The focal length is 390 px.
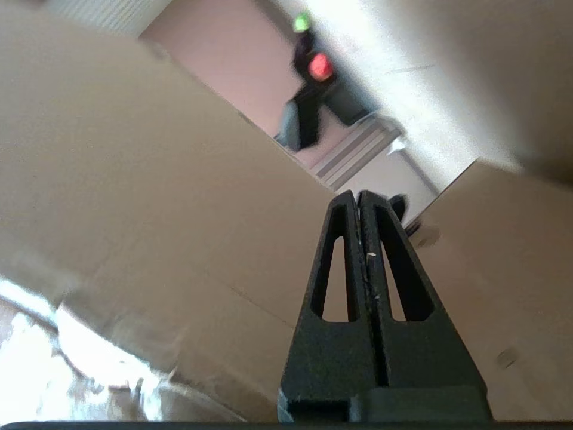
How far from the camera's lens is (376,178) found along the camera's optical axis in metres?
1.254

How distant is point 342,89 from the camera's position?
3.443 ft

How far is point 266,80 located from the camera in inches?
49.97

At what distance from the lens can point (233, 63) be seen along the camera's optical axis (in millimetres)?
1256

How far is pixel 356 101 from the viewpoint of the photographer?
3.456ft

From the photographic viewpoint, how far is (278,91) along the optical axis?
127.8cm

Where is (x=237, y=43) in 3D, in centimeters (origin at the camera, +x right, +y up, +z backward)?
(-14.8, 53.4, -124.1)

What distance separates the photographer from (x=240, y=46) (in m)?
1.244

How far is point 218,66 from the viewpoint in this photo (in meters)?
1.260

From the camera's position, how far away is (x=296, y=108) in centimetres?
108.1

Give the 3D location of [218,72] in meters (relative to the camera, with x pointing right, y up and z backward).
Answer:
(-0.212, 0.450, -1.263)

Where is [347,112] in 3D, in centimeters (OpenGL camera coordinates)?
(17.4, 28.8, -108.8)
